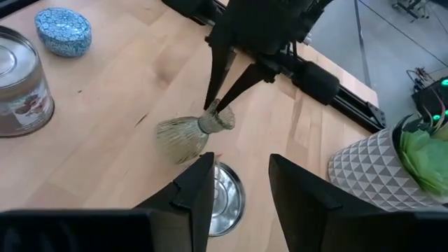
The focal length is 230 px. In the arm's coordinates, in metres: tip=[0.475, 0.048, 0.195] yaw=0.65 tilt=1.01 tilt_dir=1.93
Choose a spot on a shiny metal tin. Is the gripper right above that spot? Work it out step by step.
Shiny metal tin: pixel (229, 203)
Spot straight below the gripper: (159, 229)
Offset right in the image: about 0.049 m
Offset up in the image: about 0.014 m
Image right, in the arm's axes = (cos(yaw), sin(yaw)) = (cos(0.65), sin(0.65)) = (0.796, 0.605)
Image up, in the arm's axes = (-sin(yaw), cos(yaw)) = (-0.605, 0.796)
Move = offset right * image right + offset up * image up = 0.049 * (0.796, 0.605) + 0.014 * (-0.605, 0.796) = (0.031, 0.041) m
New position = tip + move = (0.475, 0.048) + (0.031, 0.041) = (0.506, 0.089) m
Distance to move = sqrt(0.031^2 + 0.041^2) = 0.051 m
Lined up (within 0.02 m)? 0.051 >= 0.02, so no
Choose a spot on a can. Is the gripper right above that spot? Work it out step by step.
Can: pixel (26, 103)
Spot straight below the gripper: (159, 229)
Offset right in the image: about -0.153 m
Offset up in the image: about 0.093 m
Image right, in the arm's axes = (cos(yaw), sin(yaw)) = (cos(0.65), sin(0.65)) = (0.796, 0.605)
Image up, in the arm's axes = (-sin(yaw), cos(yaw)) = (-0.605, 0.796)
Move = offset right * image right + offset up * image up = -0.153 * (0.796, 0.605) + 0.093 * (-0.605, 0.796) = (-0.178, -0.019) m
New position = tip + move = (0.475, 0.048) + (-0.178, -0.019) = (0.297, 0.029) m
Distance to move = sqrt((-0.178)^2 + (-0.019)^2) = 0.179 m
Lined up (within 0.02 m)? 0.179 >= 0.02, so no
